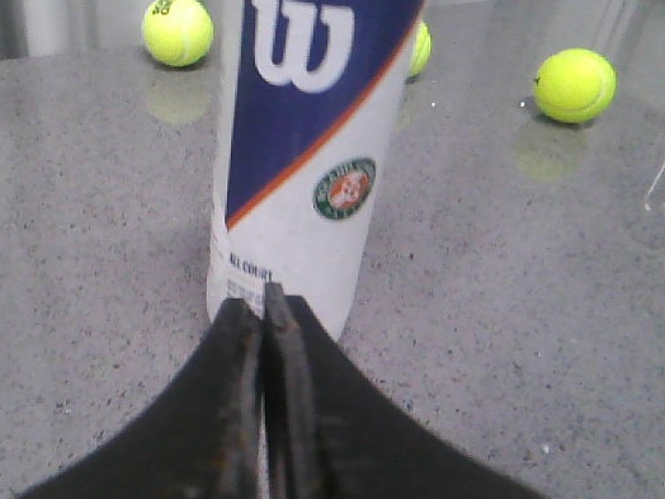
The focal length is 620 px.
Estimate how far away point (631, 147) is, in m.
0.530
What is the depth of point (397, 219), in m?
0.419
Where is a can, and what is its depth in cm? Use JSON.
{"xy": [311, 135], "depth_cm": 22.0}
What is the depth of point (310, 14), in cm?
19.5
